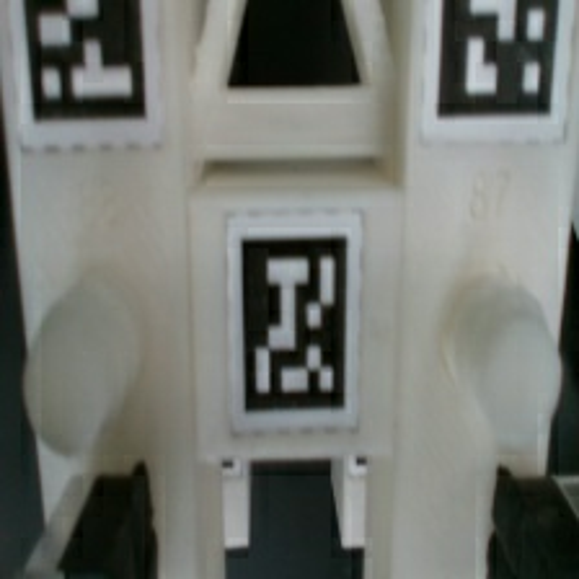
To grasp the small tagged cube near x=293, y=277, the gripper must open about 25 mm.
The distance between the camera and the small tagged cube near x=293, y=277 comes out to 78 mm.
